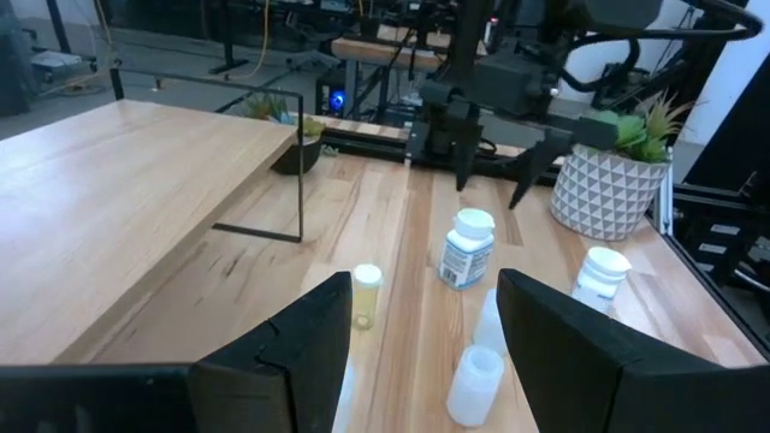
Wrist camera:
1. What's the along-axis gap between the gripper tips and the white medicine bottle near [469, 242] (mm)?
286 millimetres
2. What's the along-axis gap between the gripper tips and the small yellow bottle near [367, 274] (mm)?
217 millimetres
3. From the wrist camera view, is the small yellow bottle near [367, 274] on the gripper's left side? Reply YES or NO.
YES
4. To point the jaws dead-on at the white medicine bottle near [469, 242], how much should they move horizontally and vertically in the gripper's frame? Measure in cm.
right: 7.5 centimetres and down: 10.7 centimetres
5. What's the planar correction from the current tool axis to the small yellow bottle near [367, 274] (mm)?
left: 30 millimetres and down: 110 millimetres
